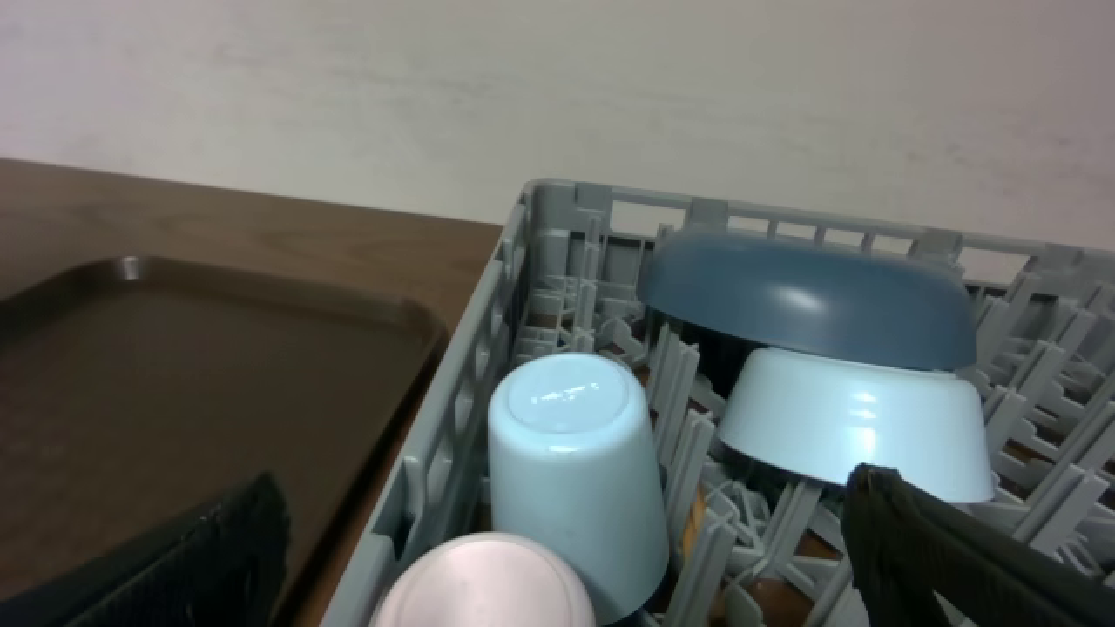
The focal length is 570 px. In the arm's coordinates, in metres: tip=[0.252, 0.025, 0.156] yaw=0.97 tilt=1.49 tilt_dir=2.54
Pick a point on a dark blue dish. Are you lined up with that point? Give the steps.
Dark blue dish: pixel (802, 298)
Going straight down, the gripper lands: below the image
Error right in the image ≈ 0.124 m
Error up in the image ≈ 0.181 m
Image right, in the arm's axes = (cos(yaw), sin(yaw)) = (cos(0.97), sin(0.97)) = (0.565, 0.825)
Image up, in the arm's axes = (-sin(yaw), cos(yaw)) = (-0.825, 0.565)
Move = error right × image right + error up × image up = 0.124 × (0.565, 0.825) + 0.181 × (-0.825, 0.565) = (-0.079, 0.205) m
Target = tip + move = (0.252, 0.025) + (-0.079, 0.205) = (0.173, 0.230) m
Length of the move = √((-0.079)² + 0.205²) = 0.220 m
Lined up (within 0.02 m)? 0.220 ≥ 0.02, so no
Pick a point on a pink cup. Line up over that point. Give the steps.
Pink cup: pixel (479, 584)
Going straight down, the gripper lands: below the image
Error right in the image ≈ -0.015 m
Error up in the image ≈ 0.025 m
Image right, in the arm's axes = (cos(yaw), sin(yaw)) = (cos(0.97), sin(0.97)) = (0.565, 0.825)
Image up, in the arm's axes = (-sin(yaw), cos(yaw)) = (-0.825, 0.565)
Move = error right × image right + error up × image up = -0.015 × (0.565, 0.825) + 0.025 × (-0.825, 0.565) = (-0.029, 0.002) m
Target = tip + move = (0.252, 0.025) + (-0.029, 0.002) = (0.223, 0.027) m
Length of the move = √((-0.029)² + 0.002²) = 0.029 m
Already lined up (within 0.02 m)? 0.029 ≥ 0.02, so no
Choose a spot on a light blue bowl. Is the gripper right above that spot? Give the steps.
Light blue bowl: pixel (856, 418)
Going straight down, the gripper lands: below the image
Error right in the image ≈ 0.128 m
Error up in the image ≈ 0.114 m
Image right, in the arm's axes = (cos(yaw), sin(yaw)) = (cos(0.97), sin(0.97)) = (0.565, 0.825)
Image up, in the arm's axes = (-sin(yaw), cos(yaw)) = (-0.825, 0.565)
Move = error right × image right + error up × image up = 0.128 × (0.565, 0.825) + 0.114 × (-0.825, 0.565) = (-0.022, 0.170) m
Target = tip + move = (0.252, 0.025) + (-0.022, 0.170) = (0.230, 0.195) m
Length of the move = √((-0.022)² + 0.170²) = 0.171 m
Lined up (within 0.02 m)? 0.171 ≥ 0.02, so no
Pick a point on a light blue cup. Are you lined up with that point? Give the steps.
Light blue cup: pixel (575, 455)
Going straight down, the gripper lands: below the image
Error right in the image ≈ 0.010 m
Error up in the image ≈ 0.066 m
Image right, in the arm's axes = (cos(yaw), sin(yaw)) = (cos(0.97), sin(0.97)) = (0.565, 0.825)
Image up, in the arm's axes = (-sin(yaw), cos(yaw)) = (-0.825, 0.565)
Move = error right × image right + error up × image up = 0.010 × (0.565, 0.825) + 0.066 × (-0.825, 0.565) = (-0.049, 0.046) m
Target = tip + move = (0.252, 0.025) + (-0.049, 0.046) = (0.203, 0.071) m
Length of the move = √((-0.049)² + 0.046²) = 0.067 m
Lined up (within 0.02 m)? 0.067 ≥ 0.02, so no
